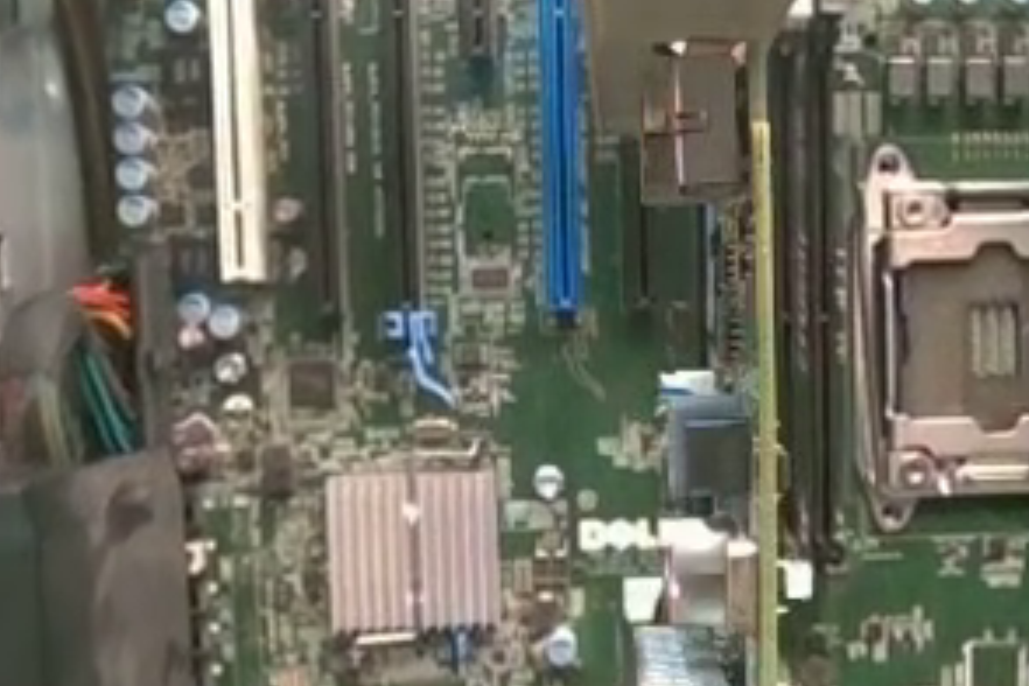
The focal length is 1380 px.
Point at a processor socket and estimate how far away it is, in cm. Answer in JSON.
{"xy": [995, 288], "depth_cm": 36.9}
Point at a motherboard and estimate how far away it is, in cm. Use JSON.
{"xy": [449, 362], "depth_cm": 36.3}
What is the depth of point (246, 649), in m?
0.366
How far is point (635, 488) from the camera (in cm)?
36.9
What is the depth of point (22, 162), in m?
0.313
